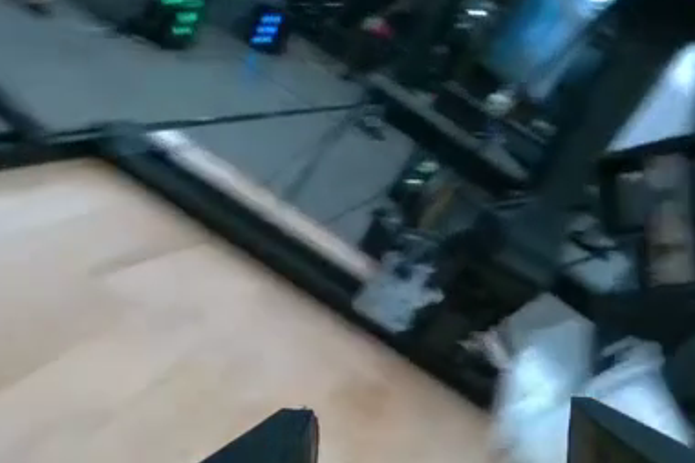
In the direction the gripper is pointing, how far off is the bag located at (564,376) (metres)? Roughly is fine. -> 0.09
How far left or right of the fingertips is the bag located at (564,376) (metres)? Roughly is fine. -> 0.05 to the right
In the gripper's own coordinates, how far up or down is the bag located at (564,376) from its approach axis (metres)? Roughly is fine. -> 0.03 down
